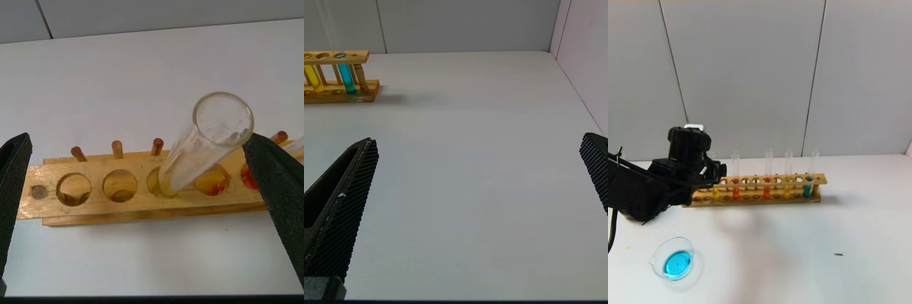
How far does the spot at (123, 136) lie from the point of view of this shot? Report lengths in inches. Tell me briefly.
Roughly 11.3 inches.
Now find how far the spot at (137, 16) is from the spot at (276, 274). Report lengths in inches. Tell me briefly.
Close to 11.7 inches.
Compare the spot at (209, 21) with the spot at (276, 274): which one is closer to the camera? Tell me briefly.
Closer: the spot at (276, 274)
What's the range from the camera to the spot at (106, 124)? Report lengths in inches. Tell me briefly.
About 11.4 inches from the camera.
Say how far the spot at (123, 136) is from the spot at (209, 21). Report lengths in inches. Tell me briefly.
My estimate is 7.1 inches.
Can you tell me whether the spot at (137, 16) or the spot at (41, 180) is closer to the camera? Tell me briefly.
The spot at (41, 180) is nearer.
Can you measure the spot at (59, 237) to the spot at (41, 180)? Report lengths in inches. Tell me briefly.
roughly 3.8 inches
